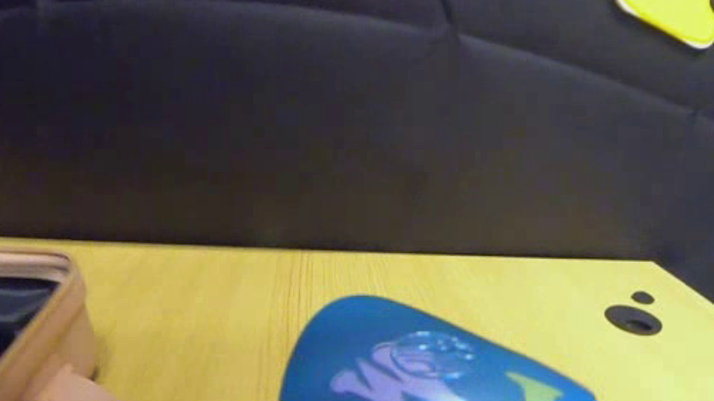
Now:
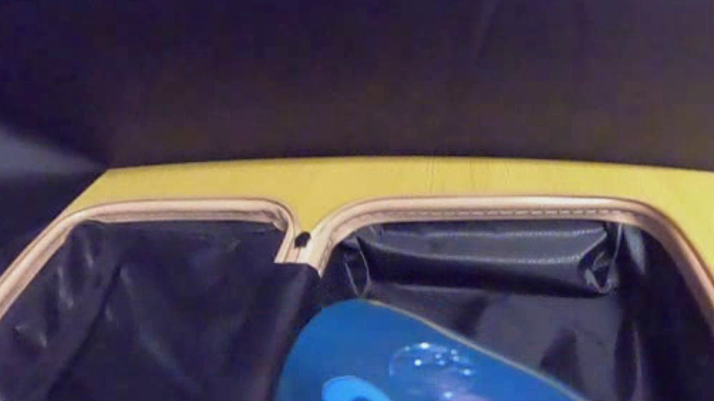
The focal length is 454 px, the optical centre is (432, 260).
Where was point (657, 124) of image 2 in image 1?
[235, 188]
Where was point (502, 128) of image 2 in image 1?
[87, 202]
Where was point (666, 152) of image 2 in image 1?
[265, 224]
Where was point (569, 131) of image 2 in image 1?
[145, 203]
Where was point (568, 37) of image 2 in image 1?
[107, 96]
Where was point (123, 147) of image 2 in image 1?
out of view
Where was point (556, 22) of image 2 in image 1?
[94, 81]
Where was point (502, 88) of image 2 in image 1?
[71, 158]
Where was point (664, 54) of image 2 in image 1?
[209, 99]
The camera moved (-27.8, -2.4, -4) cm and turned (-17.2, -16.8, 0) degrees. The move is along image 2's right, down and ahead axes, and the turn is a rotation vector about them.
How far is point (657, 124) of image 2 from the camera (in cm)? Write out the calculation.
In image 1: (235, 188)
Lens distortion: too large to triangulate
Depth ≈ 38.5 cm
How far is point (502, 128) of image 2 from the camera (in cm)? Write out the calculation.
In image 1: (87, 202)
Lens distortion: too large to triangulate
Depth ≈ 41.0 cm
